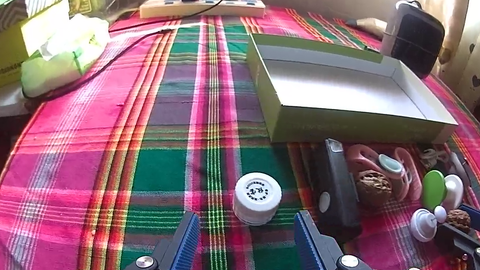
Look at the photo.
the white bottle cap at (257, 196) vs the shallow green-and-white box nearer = the white bottle cap
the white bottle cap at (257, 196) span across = 2.5 cm
